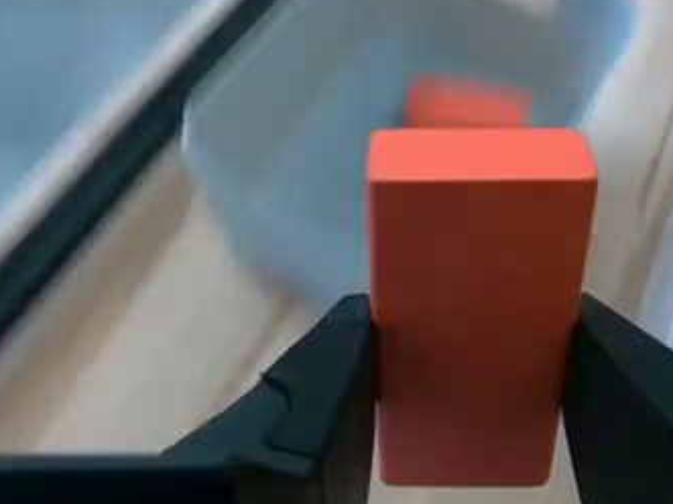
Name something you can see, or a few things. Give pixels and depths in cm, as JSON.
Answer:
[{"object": "orange block", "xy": [480, 301], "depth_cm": 8.9}]

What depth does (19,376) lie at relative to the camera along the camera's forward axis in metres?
0.287

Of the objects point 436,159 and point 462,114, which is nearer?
point 436,159

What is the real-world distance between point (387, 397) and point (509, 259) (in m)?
0.029

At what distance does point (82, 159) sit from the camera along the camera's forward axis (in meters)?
0.321

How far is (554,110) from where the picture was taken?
14.23 inches

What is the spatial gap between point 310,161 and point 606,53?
0.158 m

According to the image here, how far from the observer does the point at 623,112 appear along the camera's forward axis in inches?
14.48

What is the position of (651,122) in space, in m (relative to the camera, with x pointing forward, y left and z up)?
(0.366, -0.185, 0.076)

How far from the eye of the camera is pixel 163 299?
30.4 centimetres

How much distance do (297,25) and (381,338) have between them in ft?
0.764

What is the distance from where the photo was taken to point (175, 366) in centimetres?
29.2

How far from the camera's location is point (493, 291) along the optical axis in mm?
88

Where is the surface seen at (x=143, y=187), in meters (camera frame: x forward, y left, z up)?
(0.328, 0.092, 0.031)

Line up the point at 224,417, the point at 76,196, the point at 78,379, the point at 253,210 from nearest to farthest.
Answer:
the point at 224,417
the point at 253,210
the point at 78,379
the point at 76,196

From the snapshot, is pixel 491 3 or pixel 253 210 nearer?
pixel 253 210

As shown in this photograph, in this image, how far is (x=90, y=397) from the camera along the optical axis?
285mm
